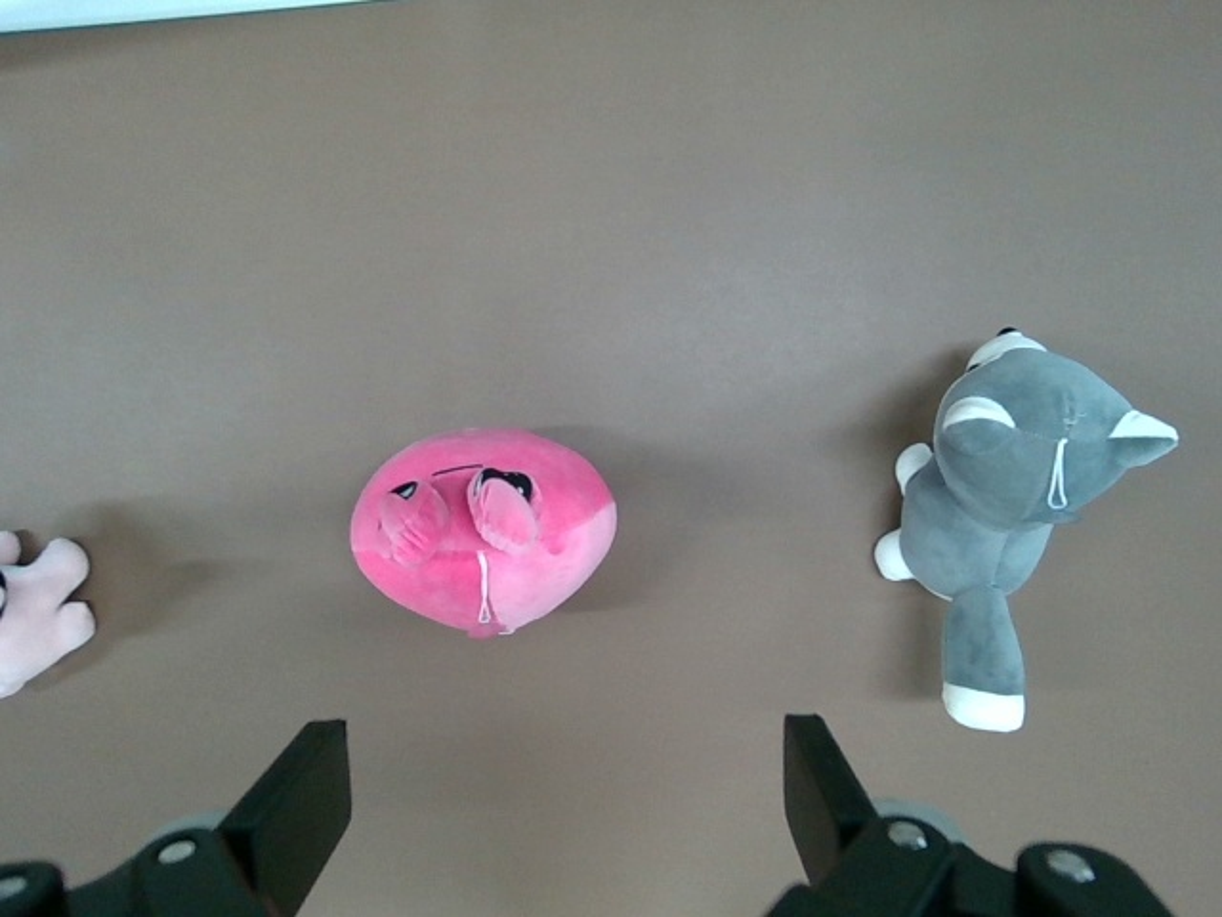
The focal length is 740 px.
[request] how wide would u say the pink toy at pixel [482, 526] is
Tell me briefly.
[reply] The breadth of the pink toy at pixel [482, 526] is about 160 mm.
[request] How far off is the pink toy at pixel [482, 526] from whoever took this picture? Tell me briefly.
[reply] In this image, the depth of the pink toy at pixel [482, 526] is roughly 435 mm.
